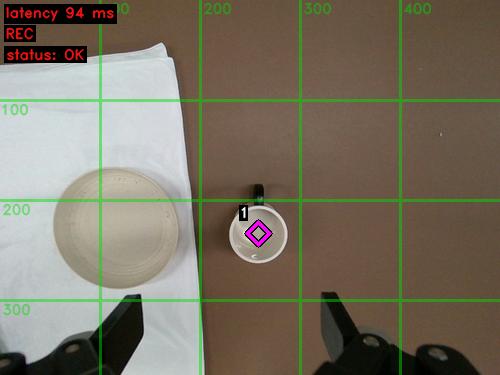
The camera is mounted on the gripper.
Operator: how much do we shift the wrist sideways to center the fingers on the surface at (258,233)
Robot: Looks like 3 centimetres right.
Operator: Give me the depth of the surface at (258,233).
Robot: The depth is 58 centimetres.
